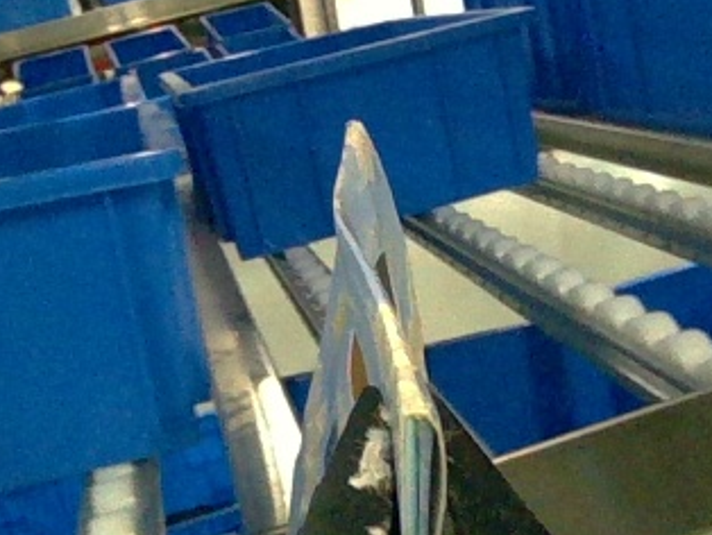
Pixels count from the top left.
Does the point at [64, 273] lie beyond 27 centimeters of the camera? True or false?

true

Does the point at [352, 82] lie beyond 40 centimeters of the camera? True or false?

true

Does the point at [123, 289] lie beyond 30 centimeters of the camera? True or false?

true

